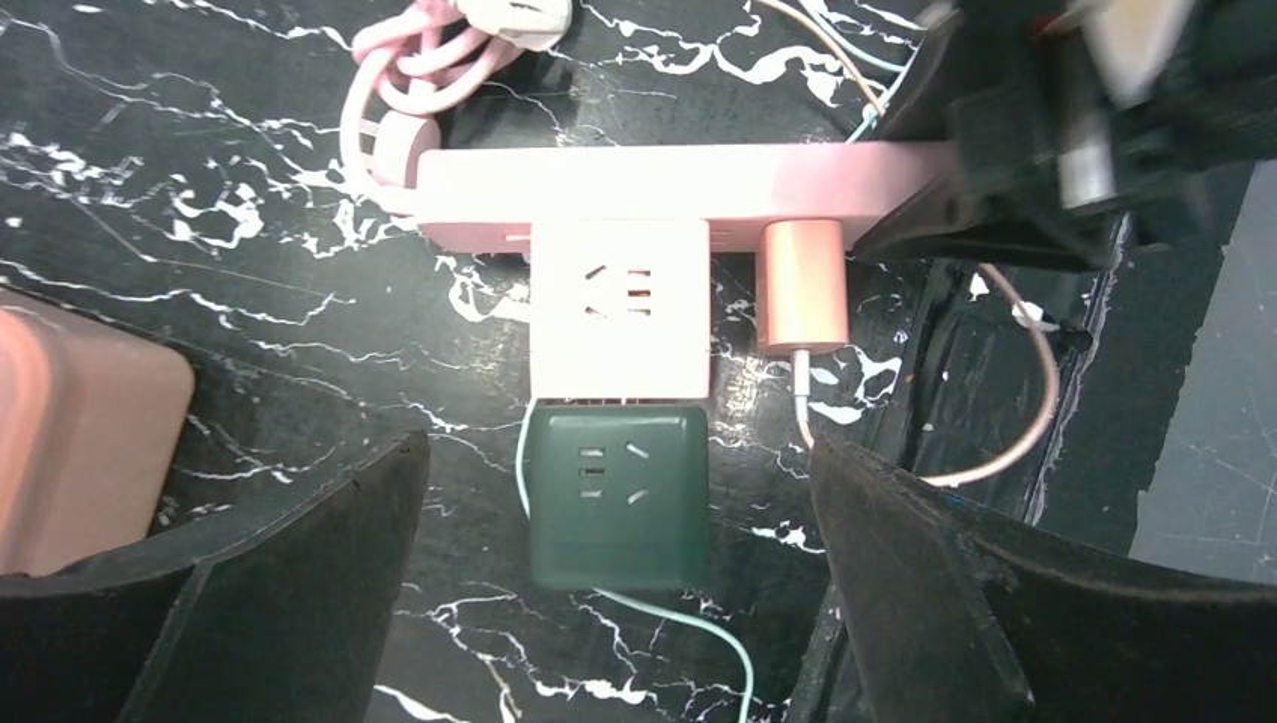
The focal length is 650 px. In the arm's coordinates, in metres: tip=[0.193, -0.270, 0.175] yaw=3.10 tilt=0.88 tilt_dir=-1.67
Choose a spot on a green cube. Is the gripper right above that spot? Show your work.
Green cube: pixel (618, 455)
Where the gripper would land: (605, 422)
Error right in the image ≈ 0.004 m
Error up in the image ≈ -0.011 m
Image right, in the arm's axes = (cos(yaw), sin(yaw)) = (cos(3.10), sin(3.10)) = (-0.999, 0.042)
Image up, in the arm's axes = (-sin(yaw), cos(yaw)) = (-0.042, -0.999)
Move = error right · image right + error up · image up = 0.004 · (-0.999, 0.042) + (-0.011) · (-0.042, -0.999) = (-0.004, 0.011) m
Goal = tip + move = (0.193, -0.270) + (-0.004, 0.011) = (0.189, -0.259) m
Distance to move = √((-0.004)² + 0.011²) = 0.012 m
Lined up (within 0.02 m)? 0.012 < 0.02, so yes
